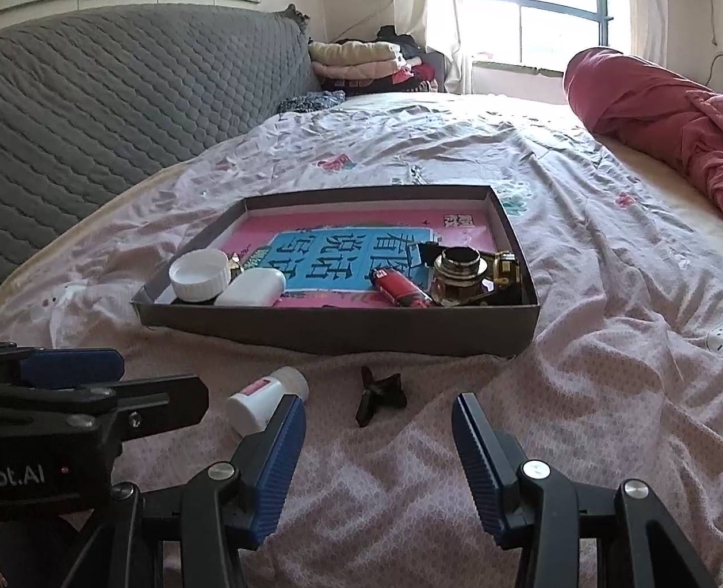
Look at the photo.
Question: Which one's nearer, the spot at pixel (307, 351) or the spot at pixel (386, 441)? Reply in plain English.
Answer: The spot at pixel (386, 441) is closest.

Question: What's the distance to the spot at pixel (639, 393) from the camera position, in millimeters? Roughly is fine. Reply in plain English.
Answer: That's 151mm.

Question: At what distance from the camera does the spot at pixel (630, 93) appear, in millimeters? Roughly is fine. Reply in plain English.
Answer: Approximately 632mm.

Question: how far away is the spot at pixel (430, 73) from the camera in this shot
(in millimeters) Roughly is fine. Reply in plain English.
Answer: The spot at pixel (430, 73) sits about 2147mm away.

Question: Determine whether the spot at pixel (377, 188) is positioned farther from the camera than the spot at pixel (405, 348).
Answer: yep

